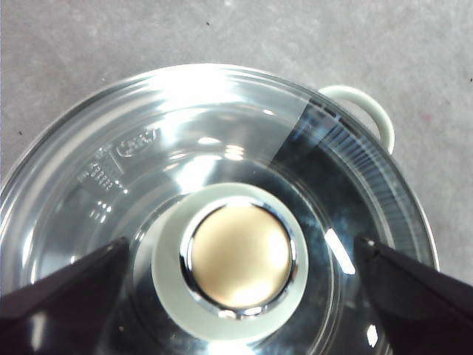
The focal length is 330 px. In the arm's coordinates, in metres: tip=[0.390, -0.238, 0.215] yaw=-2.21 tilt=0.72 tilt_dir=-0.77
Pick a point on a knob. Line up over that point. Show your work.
Knob: at (239, 258)
Going straight down, the gripper lands at: (243, 260)
Offset right in the picture: about -0.002 m
Offset up in the picture: about 0.001 m
Picture right, in the arm's axes = (cos(yaw), sin(yaw)) = (cos(-2.21), sin(-2.21)) = (-0.597, -0.803)
Picture up, in the arm's axes = (-sin(yaw), cos(yaw)) = (0.803, -0.597)
Move = offset right * picture right + offset up * picture up = -0.002 * (-0.597, -0.803) + 0.001 * (0.803, -0.597) = (0.002, 0.001) m
Goal = tip + move = (0.390, -0.238) + (0.002, 0.001) = (0.392, -0.237) m
Distance to move = sqrt(0.002^2 + 0.001^2) = 0.002 m
Lined up before the move (within 0.02 m)? 0.002 < 0.02, so yes
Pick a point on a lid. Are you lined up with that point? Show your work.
Lid: at (222, 119)
Going straight down, the gripper lands at: (243, 260)
Offset right in the picture: about -0.007 m
Offset up in the picture: about 0.098 m
Picture right, in the arm's axes = (cos(yaw), sin(yaw)) = (cos(-2.21), sin(-2.21)) = (-0.597, -0.803)
Picture up, in the arm's axes = (-sin(yaw), cos(yaw)) = (0.803, -0.597)
Move = offset right * picture right + offset up * picture up = -0.007 * (-0.597, -0.803) + 0.098 * (0.803, -0.597) = (0.083, -0.053) m
Goal = tip + move = (0.390, -0.238) + (0.083, -0.053) = (0.473, -0.291) m
Distance to move = sqrt(0.083^2 + (-0.053)^2) = 0.098 m
Lined up (within 0.02 m)? 0.098 >= 0.02, so no
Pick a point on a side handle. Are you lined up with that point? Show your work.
Side handle: at (375, 108)
Going straight down, the gripper lands at: (243, 260)
Offset right in the picture: about 0.098 m
Offset up in the picture: about 0.111 m
Picture right, in the arm's axes = (cos(yaw), sin(yaw)) = (cos(-2.21), sin(-2.21)) = (-0.597, -0.803)
Picture up, in the arm's axes = (-sin(yaw), cos(yaw)) = (0.803, -0.597)
Move = offset right * picture right + offset up * picture up = 0.098 * (-0.597, -0.803) + 0.111 * (0.803, -0.597) = (0.031, -0.145) m
Goal = tip + move = (0.390, -0.238) + (0.031, -0.145) = (0.421, -0.383) m
Distance to move = sqrt(0.031^2 + (-0.145)^2) = 0.148 m
Lined up (within 0.02 m)? 0.148 >= 0.02, so no
